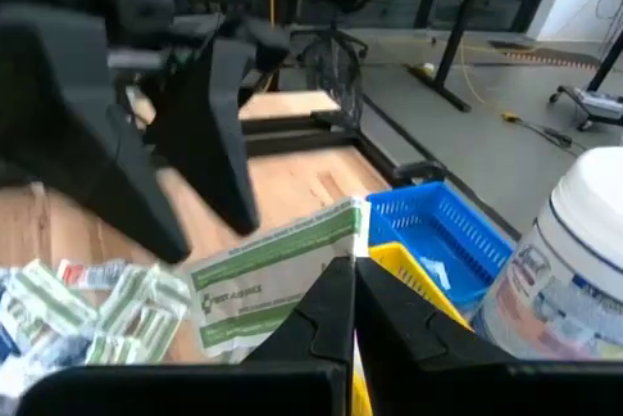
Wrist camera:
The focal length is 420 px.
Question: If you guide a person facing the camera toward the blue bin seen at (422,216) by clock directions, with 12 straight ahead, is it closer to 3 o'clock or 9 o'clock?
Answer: 9 o'clock

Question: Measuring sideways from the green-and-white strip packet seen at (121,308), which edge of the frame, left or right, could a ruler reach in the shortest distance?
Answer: left

